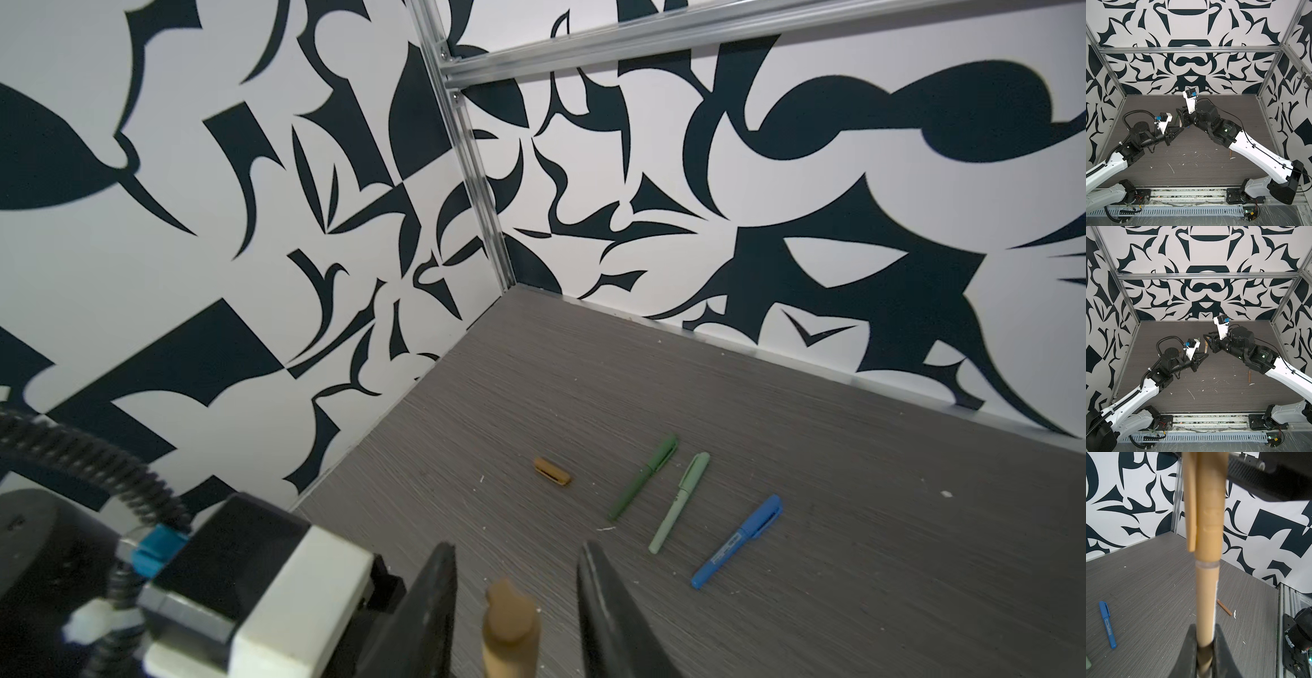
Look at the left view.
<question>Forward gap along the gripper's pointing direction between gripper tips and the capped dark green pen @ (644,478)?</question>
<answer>0.301 m.</answer>
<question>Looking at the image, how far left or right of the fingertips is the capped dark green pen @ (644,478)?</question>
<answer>0.165 m to the right.</answer>
